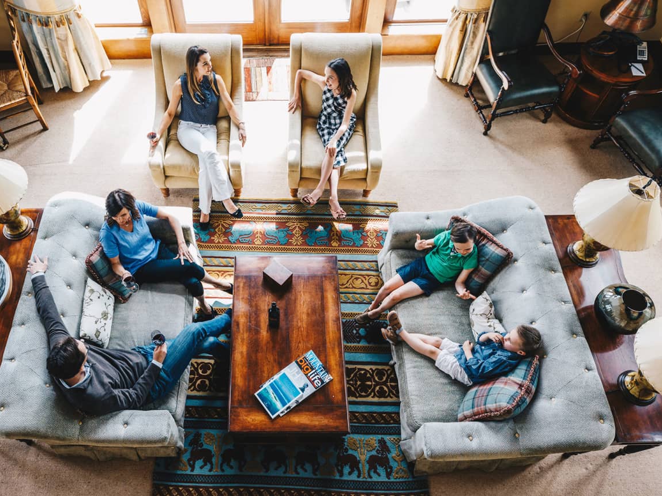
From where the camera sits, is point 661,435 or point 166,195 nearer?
point 661,435

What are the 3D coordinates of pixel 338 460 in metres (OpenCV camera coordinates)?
(0.04, 1.32, 2.95)

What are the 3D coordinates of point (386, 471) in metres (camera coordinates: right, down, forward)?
(0.34, 1.37, 2.95)

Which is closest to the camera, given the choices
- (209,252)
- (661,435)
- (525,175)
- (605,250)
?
(661,435)

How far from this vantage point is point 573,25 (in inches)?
204

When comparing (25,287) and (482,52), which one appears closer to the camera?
(25,287)

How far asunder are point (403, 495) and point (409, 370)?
74 centimetres

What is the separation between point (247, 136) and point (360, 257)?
1630 mm

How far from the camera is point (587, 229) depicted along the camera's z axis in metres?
2.80

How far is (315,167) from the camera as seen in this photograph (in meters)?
3.83

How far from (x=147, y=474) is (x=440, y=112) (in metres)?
4.14

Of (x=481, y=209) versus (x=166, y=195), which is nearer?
(x=481, y=209)

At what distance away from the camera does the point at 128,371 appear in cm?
259

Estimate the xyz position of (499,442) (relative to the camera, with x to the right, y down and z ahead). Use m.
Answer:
(0.88, 1.01, 2.54)

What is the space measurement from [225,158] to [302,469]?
2385 mm

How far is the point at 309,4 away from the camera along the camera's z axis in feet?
17.0

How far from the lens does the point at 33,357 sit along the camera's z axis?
244cm

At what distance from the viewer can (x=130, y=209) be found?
2855mm

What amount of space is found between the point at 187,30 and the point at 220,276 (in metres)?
2.99

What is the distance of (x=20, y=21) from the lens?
4.36 m

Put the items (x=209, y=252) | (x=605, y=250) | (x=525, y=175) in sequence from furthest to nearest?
(x=525, y=175) > (x=209, y=252) > (x=605, y=250)

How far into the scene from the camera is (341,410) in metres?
2.66

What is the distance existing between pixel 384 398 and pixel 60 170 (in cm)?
344
